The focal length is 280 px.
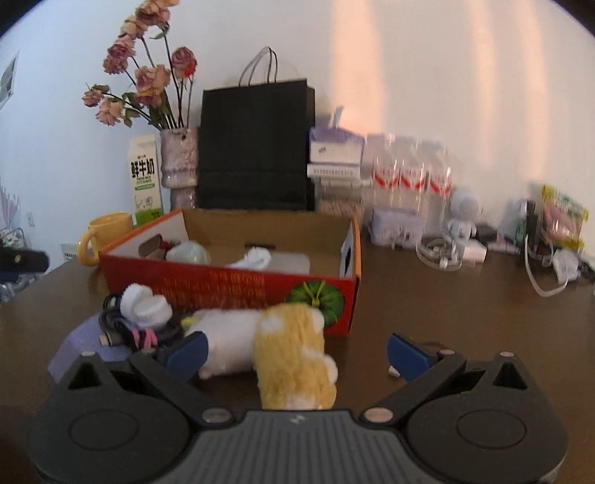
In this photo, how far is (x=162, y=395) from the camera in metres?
0.062

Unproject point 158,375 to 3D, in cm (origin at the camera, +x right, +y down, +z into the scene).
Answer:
(-4.1, 3.1, 6.9)

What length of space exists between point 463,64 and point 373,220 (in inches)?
18.77

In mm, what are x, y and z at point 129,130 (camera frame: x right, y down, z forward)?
(-553, -452, 697)

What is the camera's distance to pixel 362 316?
322 millimetres

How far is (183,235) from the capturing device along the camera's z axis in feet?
1.673

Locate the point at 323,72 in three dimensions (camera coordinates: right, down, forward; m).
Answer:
(0.059, -0.466, 0.536)

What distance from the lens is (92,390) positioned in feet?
0.175

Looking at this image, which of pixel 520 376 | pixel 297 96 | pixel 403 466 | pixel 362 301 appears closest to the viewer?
pixel 403 466

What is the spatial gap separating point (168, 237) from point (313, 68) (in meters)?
0.507

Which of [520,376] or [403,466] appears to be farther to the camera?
[520,376]

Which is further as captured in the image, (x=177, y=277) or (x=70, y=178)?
(x=70, y=178)

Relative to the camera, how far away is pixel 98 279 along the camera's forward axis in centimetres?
38.4

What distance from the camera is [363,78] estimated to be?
1.719 ft

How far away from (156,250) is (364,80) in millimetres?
579

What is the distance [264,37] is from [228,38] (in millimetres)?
106

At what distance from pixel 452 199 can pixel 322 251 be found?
0.343 meters

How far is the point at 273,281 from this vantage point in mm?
265

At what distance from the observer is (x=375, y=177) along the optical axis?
1.873 feet

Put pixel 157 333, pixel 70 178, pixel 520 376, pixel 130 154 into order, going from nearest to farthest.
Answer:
1. pixel 520 376
2. pixel 157 333
3. pixel 130 154
4. pixel 70 178

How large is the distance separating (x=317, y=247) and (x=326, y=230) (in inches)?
1.40

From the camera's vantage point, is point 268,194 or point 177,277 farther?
point 268,194

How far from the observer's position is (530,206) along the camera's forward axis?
0.510m
